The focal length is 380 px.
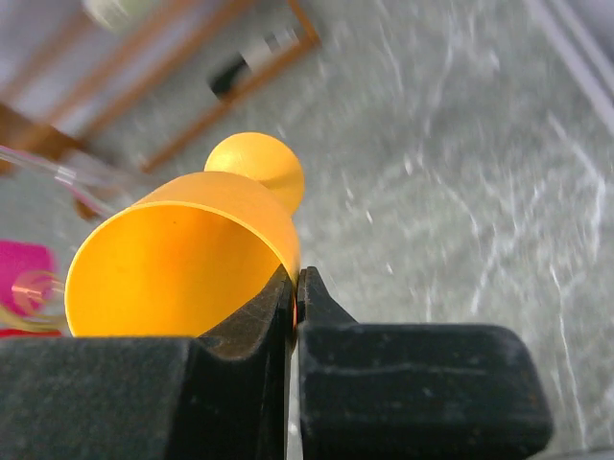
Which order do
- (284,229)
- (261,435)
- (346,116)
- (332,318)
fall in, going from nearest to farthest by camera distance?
1. (261,435)
2. (332,318)
3. (284,229)
4. (346,116)

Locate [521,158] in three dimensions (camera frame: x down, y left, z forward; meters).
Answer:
(-0.074, -0.223, 0.402)

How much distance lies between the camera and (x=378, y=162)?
0.470 metres

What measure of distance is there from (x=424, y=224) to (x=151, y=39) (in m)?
0.412

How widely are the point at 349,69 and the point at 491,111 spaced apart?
198 mm

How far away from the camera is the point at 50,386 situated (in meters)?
0.031

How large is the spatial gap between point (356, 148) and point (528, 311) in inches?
10.62

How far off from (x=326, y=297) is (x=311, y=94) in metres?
0.477

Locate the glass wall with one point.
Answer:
(181,258)

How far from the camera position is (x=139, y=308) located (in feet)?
0.525

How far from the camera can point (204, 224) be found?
19.8 centimetres

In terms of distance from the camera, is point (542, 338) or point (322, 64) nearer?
point (542, 338)

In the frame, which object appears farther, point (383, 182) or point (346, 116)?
point (346, 116)

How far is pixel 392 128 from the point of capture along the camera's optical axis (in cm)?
47.2

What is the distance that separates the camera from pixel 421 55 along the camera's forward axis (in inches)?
18.86

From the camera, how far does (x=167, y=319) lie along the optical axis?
0.167m

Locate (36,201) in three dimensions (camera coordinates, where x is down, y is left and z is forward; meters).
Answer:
(-0.052, 0.563, 0.757)

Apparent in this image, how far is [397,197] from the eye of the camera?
1.472ft
